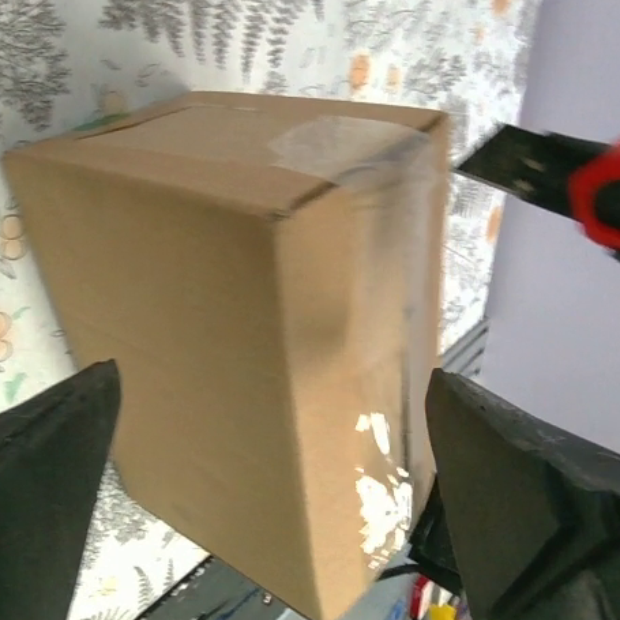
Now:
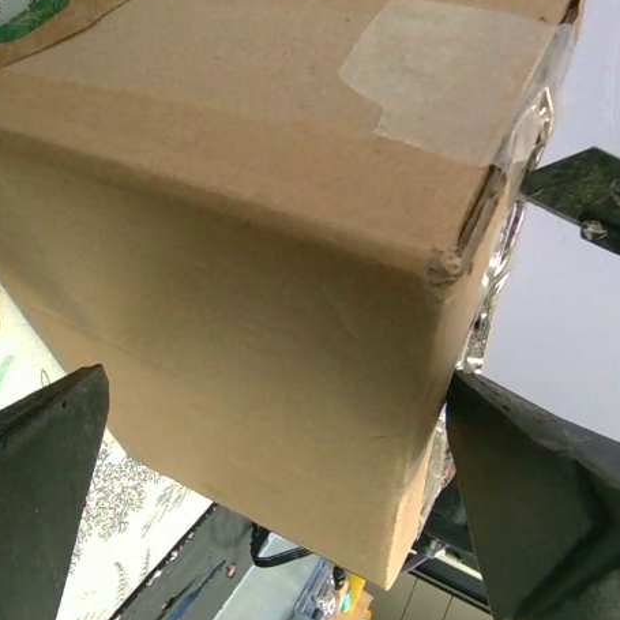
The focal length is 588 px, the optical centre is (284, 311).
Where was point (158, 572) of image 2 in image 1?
[184, 585]
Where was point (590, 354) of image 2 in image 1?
out of view
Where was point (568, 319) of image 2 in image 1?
out of view
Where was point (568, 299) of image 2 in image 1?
out of view
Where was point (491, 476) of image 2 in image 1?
on the gripper
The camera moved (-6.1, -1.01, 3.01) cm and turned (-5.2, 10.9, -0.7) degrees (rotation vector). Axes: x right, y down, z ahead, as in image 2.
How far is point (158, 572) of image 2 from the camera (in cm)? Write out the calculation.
Same point in image 1: (184, 585)
Lens distortion: small
With the camera's turn undone = (184, 585) rotated by (5.2, -10.9, 0.7) degrees = (67, 533)
Parallax in x = 67 - 158 = -91 px
Pixels from centre = 67 - 284 = -217 px
Depth = (focal length × move right - pixels from centre × move ahead) / parallax = (588 × (-6.1) - (-217) × 3.01) / (-91) = (-3586.8 - (-653.17)) / (-91) = -2933.63 / (-91) = 32.2 cm
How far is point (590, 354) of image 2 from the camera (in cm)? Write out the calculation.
Same point in image 1: out of view, so can't triangulate
Depth ≈ 67.9 cm
